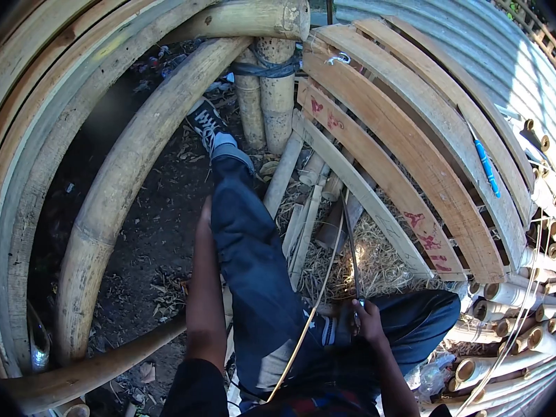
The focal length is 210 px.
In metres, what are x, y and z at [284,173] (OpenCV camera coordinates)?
(0.019, -0.097, 0.580)

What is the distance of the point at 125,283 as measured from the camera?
549 millimetres

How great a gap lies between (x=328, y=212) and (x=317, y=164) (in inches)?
5.90

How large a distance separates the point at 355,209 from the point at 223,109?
66.9 centimetres

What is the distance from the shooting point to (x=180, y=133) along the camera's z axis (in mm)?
770

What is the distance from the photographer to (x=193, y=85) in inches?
10.18

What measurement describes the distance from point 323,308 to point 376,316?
0.532 ft

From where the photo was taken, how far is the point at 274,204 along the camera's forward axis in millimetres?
554

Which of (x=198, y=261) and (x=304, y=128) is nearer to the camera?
(x=198, y=261)

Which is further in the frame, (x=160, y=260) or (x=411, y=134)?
(x=160, y=260)

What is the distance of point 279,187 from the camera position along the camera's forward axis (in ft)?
1.88

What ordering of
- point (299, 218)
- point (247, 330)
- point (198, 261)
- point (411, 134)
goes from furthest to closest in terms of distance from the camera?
point (299, 218), point (198, 261), point (247, 330), point (411, 134)

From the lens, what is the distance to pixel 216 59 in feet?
0.91

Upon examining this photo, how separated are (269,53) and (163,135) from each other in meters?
0.27

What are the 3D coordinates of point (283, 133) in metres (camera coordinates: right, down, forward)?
(0.015, -0.222, 0.603)

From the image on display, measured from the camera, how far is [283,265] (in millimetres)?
391

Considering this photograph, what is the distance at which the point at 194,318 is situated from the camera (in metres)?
0.34

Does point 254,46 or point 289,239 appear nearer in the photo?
point 254,46

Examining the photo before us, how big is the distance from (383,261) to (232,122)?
73.0cm

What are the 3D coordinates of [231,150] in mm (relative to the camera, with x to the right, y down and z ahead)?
(-135, -170, 596)

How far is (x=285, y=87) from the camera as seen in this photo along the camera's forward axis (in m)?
0.44

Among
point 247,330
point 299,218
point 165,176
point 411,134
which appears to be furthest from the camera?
point 165,176

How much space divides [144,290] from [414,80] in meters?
0.87
